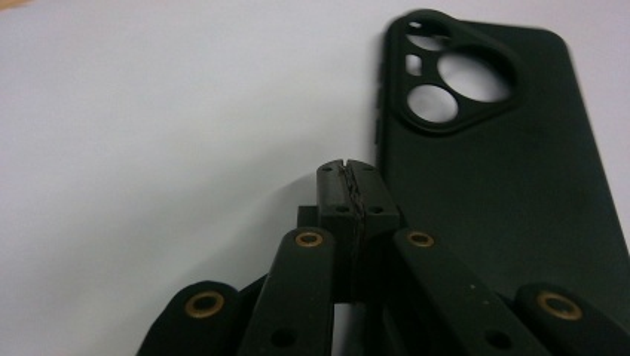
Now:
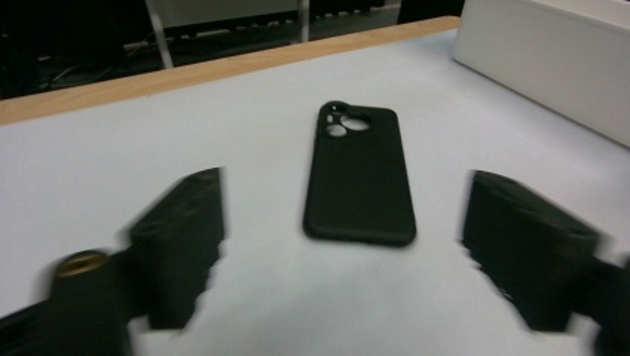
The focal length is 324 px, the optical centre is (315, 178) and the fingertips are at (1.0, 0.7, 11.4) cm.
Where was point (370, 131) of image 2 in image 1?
[516, 104]
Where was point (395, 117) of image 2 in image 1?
[566, 54]
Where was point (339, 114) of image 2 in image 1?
[436, 51]
